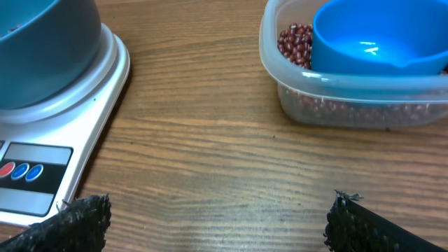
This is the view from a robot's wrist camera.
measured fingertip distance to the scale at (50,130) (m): 0.189
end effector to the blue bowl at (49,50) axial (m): 0.100
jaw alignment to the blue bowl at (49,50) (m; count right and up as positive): [-0.128, +0.053]
